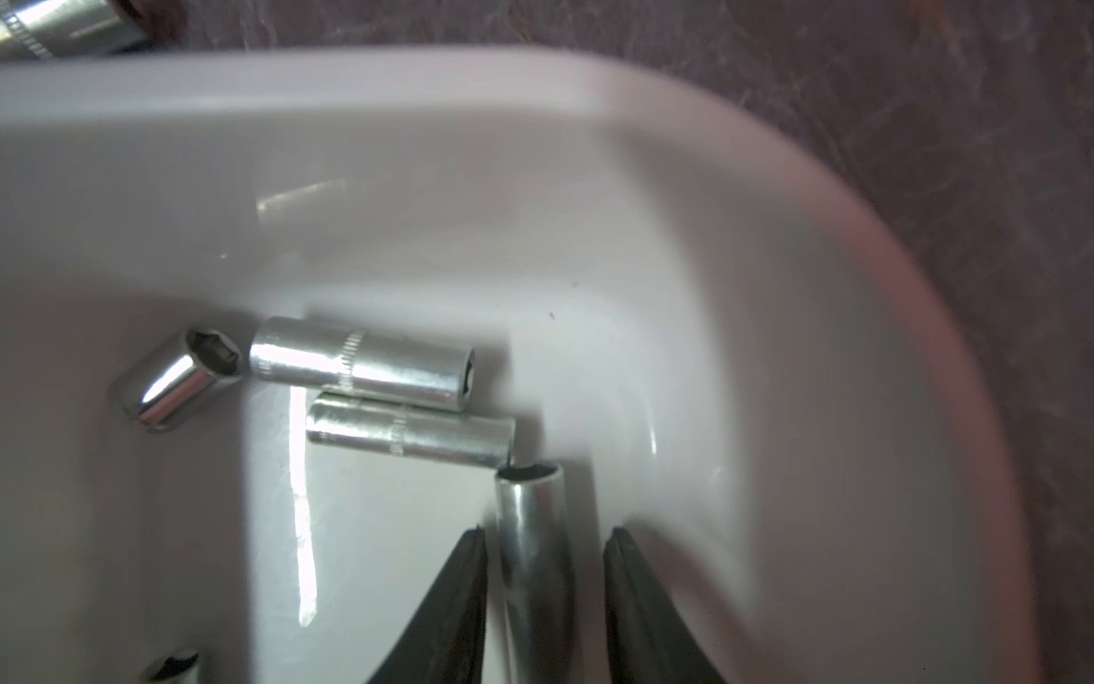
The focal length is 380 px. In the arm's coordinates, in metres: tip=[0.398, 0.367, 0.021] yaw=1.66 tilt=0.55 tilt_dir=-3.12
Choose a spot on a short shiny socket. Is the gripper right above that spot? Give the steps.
Short shiny socket: at (195, 364)
Where the gripper would land: (542, 556)
Error right in the image ≈ -0.078 m
Error up in the image ≈ 0.043 m
Image right, in the arm's axes = (cos(yaw), sin(yaw)) = (cos(1.66), sin(1.66)) = (-0.089, 0.996)
Image up, in the arm's axes = (-sin(yaw), cos(yaw)) = (-0.996, -0.089)
Move = error right × image right + error up × image up = -0.078 × (-0.089, 0.996) + 0.043 × (-0.996, -0.089) = (-0.036, -0.082) m
New position = tip + move = (0.398, 0.367) + (-0.036, -0.082) = (0.362, 0.285) m
Length of the move = √((-0.036)² + (-0.082)²) = 0.090 m
Lined up (within 0.02 m)? 0.090 ≥ 0.02, so no
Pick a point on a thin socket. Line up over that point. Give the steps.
Thin socket: at (351, 362)
Where the gripper would land: (542, 556)
Error right in the image ≈ -0.045 m
Error up in the image ≈ 0.044 m
Image right, in the arm's axes = (cos(yaw), sin(yaw)) = (cos(1.66), sin(1.66)) = (-0.089, 0.996)
Image up, in the arm's axes = (-sin(yaw), cos(yaw)) = (-0.996, -0.089)
Move = error right × image right + error up × image up = -0.045 × (-0.089, 0.996) + 0.044 × (-0.996, -0.089) = (-0.040, -0.049) m
New position = tip + move = (0.398, 0.367) + (-0.040, -0.049) = (0.358, 0.318) m
Length of the move = √((-0.040)² + (-0.049)²) = 0.063 m
Lined up before the move (within 0.02 m)? 0.063 ≥ 0.02, so no
